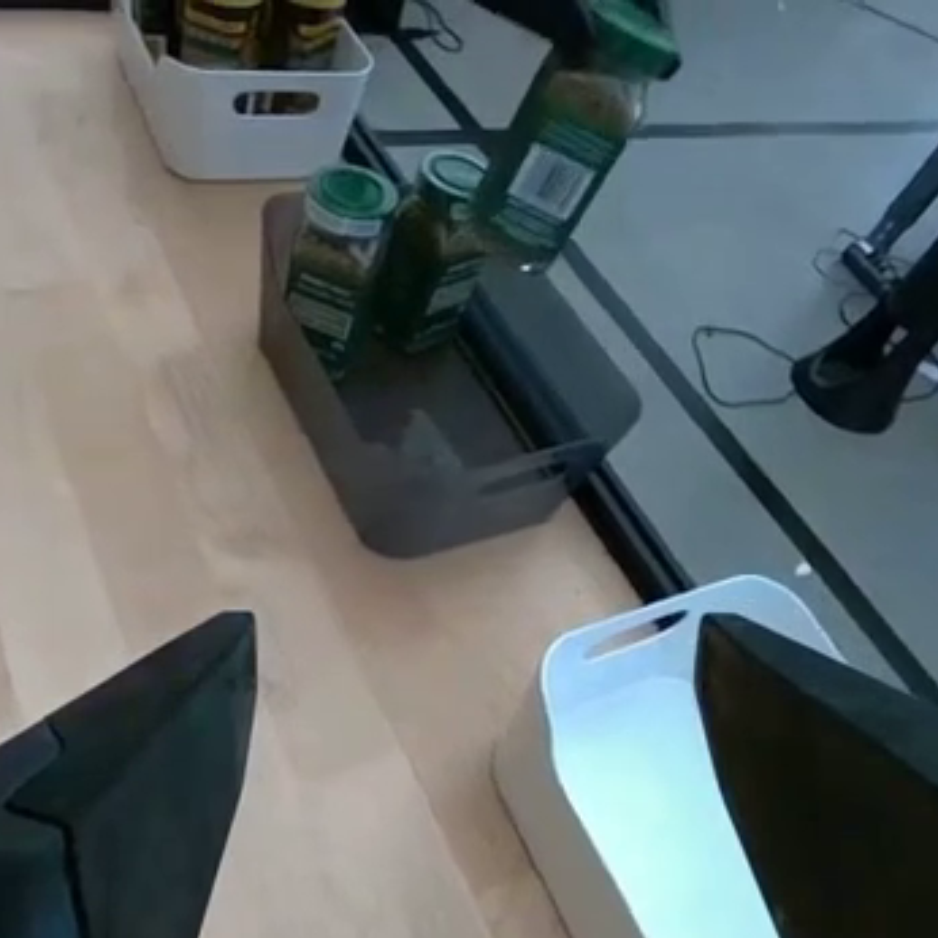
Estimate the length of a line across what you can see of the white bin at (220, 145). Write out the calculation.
Actual size ≈ 15.5 cm
Opposite edges: (130, 87), (356, 112)
Size in pixels = sqrt((356 - 130)^2 + (112 - 87)^2) = 227 px
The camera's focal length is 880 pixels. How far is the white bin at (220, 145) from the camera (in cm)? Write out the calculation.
Distance from the camera = focal length * actual size / size in pixels = 880 * 15.5 / 227 = 60.1 cm
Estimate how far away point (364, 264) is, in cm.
43.4
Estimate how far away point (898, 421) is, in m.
2.085
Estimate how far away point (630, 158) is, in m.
2.588
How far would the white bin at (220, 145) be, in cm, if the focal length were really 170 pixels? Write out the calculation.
Distance from the camera = focal length * actual size / size in pixels = 170 * 15.5 / 227 = 11.6 cm
